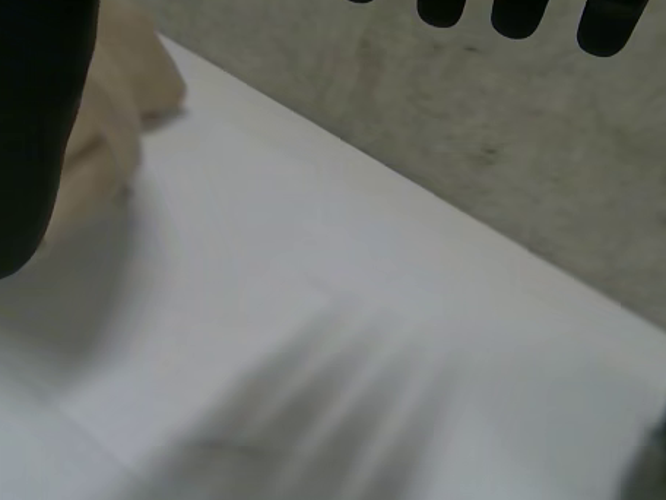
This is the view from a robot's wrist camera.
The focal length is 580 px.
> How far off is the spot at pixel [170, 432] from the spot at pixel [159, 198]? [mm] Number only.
200
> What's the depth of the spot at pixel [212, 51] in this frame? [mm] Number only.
784
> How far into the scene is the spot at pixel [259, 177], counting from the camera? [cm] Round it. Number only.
50
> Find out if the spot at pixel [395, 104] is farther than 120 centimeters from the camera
Nope.
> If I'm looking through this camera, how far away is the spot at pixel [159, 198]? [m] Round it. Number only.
0.40
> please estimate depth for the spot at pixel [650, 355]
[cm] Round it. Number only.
54
